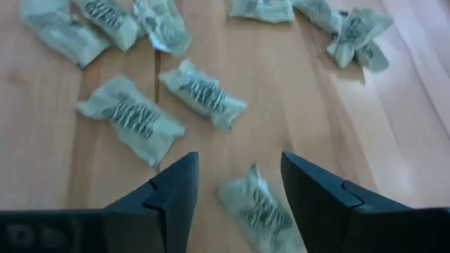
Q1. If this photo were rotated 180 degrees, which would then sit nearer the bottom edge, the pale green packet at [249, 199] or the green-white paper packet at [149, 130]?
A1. The green-white paper packet.

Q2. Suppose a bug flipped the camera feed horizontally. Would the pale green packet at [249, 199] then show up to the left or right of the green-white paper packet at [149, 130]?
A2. Left.

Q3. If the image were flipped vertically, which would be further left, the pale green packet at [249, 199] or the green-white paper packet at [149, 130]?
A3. The green-white paper packet.

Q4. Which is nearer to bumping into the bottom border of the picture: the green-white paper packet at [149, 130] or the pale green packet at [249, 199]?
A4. The pale green packet.

